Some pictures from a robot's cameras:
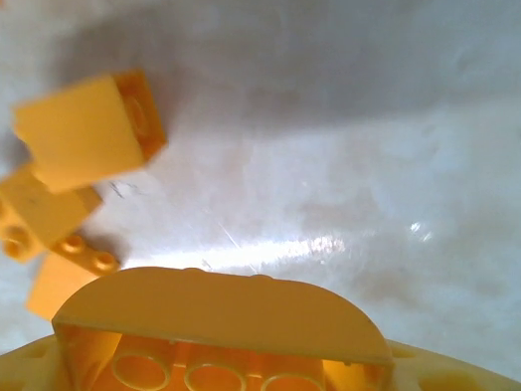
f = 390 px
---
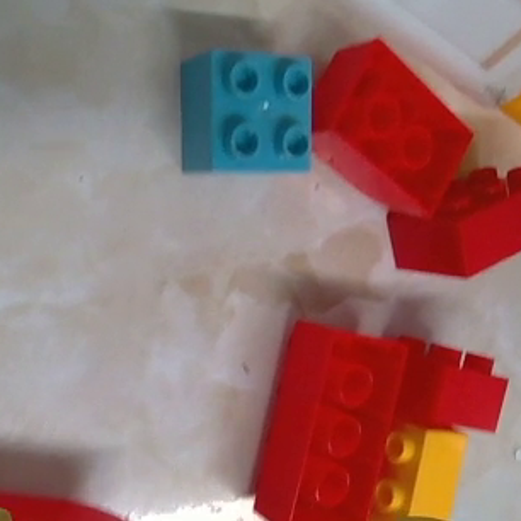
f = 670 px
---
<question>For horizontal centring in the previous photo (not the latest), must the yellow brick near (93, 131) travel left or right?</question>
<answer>Right</answer>
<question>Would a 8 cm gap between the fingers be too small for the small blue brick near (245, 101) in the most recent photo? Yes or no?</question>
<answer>No</answer>
